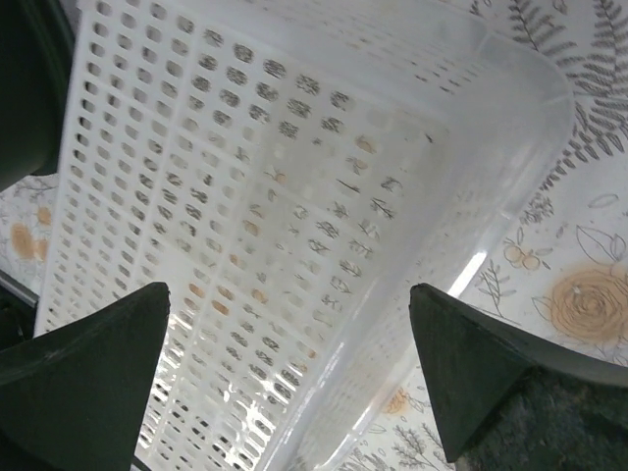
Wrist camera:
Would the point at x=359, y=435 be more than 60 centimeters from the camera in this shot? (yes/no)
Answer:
no
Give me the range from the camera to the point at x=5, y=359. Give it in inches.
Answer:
3.1 inches
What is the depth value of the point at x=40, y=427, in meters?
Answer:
0.072 meters
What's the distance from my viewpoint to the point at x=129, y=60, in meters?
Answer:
0.193 meters
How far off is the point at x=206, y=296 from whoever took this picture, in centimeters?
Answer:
21.2 centimeters
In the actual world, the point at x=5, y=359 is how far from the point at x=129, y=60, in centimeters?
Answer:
15.8 centimeters
